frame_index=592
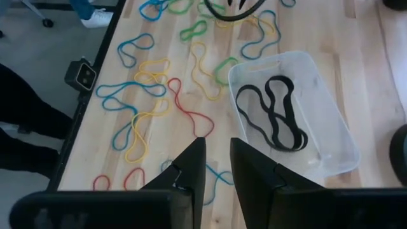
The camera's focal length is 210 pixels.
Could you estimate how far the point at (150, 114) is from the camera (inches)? 15.7 inches
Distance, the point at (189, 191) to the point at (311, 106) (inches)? 15.2 inches
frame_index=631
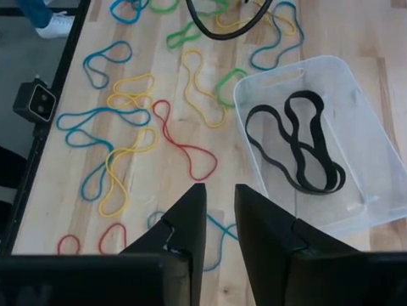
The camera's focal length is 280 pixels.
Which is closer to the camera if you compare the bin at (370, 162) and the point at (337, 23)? the bin at (370, 162)
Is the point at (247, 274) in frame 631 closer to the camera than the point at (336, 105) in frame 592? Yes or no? yes
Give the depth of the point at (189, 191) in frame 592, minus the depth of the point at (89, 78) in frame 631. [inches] -15.1 inches
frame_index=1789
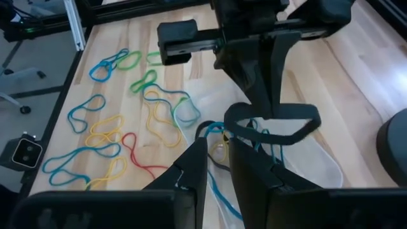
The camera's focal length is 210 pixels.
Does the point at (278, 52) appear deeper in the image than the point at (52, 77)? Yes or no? no
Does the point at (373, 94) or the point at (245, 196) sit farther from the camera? the point at (373, 94)
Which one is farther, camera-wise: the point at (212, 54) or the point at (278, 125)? the point at (212, 54)
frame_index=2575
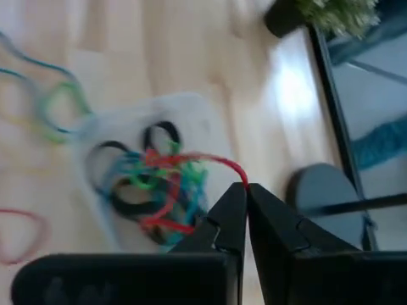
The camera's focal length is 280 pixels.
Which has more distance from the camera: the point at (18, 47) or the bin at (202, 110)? the bin at (202, 110)
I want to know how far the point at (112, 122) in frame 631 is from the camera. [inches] 16.1 inches
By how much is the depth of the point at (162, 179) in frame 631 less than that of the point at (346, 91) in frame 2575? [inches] 70.2 inches
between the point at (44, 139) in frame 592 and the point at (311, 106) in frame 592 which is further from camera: the point at (44, 139) in frame 592
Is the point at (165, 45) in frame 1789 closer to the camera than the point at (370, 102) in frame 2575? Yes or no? yes
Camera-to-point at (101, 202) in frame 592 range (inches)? 1.3 inches
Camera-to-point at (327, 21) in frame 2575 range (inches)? 15.3 inches
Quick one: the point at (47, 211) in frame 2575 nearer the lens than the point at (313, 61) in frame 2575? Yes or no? yes
